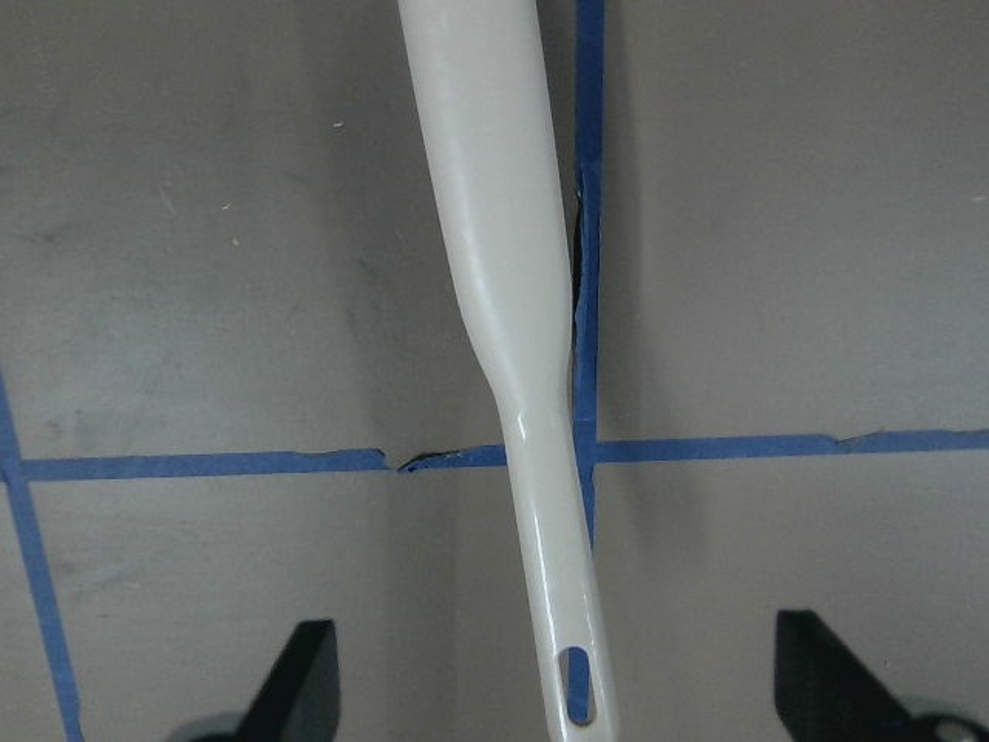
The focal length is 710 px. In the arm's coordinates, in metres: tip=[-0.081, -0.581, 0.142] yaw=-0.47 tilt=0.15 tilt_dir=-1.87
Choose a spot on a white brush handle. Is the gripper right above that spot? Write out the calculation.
White brush handle: at (475, 50)
Going straight down, the gripper lands at: (529, 498)
Offset right in the image ≈ -0.014 m
Offset up in the image ≈ 0.136 m
Image right, in the arm's axes = (cos(yaw), sin(yaw)) = (cos(-0.47), sin(-0.47)) = (0.892, -0.453)
Image up, in the arm's axes = (-sin(yaw), cos(yaw)) = (0.453, 0.892)
Move = offset right × image right + offset up × image up = -0.014 × (0.892, -0.453) + 0.136 × (0.453, 0.892) = (0.049, 0.128) m
Goal = tip + move = (-0.081, -0.581) + (0.049, 0.128) = (-0.032, -0.453) m
Distance to move = √(0.049² + 0.128²) = 0.137 m
Lined up (within 0.02 m)? 0.137 ≥ 0.02, so no
